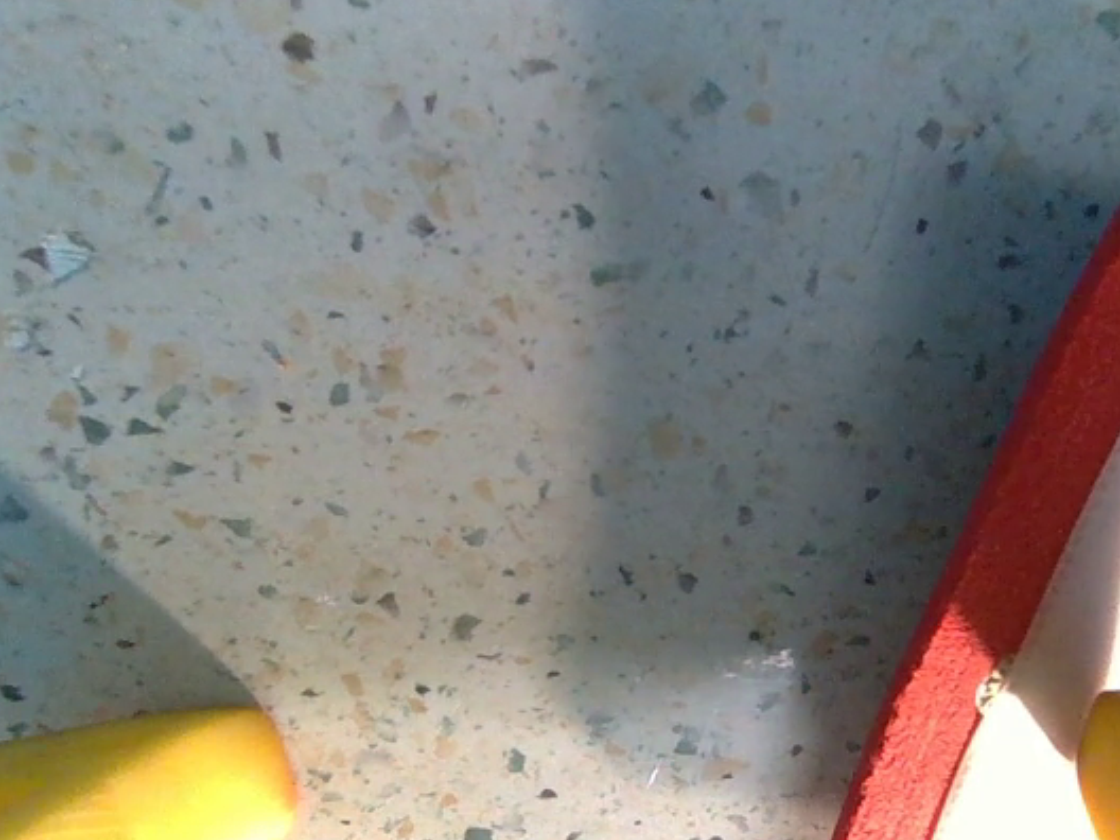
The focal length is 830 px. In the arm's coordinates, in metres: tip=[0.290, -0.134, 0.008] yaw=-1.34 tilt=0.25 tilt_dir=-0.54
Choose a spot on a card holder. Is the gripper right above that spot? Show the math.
Card holder: pixel (1038, 516)
Spot straight below the gripper: (665, 720)
Offset right in the image ≈ 0.036 m
Offset up in the image ≈ 0.026 m
Image right, in the arm's axes = (cos(yaw), sin(yaw)) = (cos(-1.34), sin(-1.34)) = (0.229, -0.973)
Image up, in the arm's axes = (-sin(yaw), cos(yaw)) = (0.973, 0.229)
Move = offset right · image right + offset up · image up = 0.036 · (0.229, -0.973) + 0.026 · (0.973, 0.229) = (0.034, -0.029) m
Target = tip + move = (0.290, -0.134) + (0.034, -0.029) = (0.324, -0.163) m
Distance to move = √(0.034² + (-0.029)²) = 0.045 m
Lined up (within 0.02 m)? 0.045 ≥ 0.02, so no
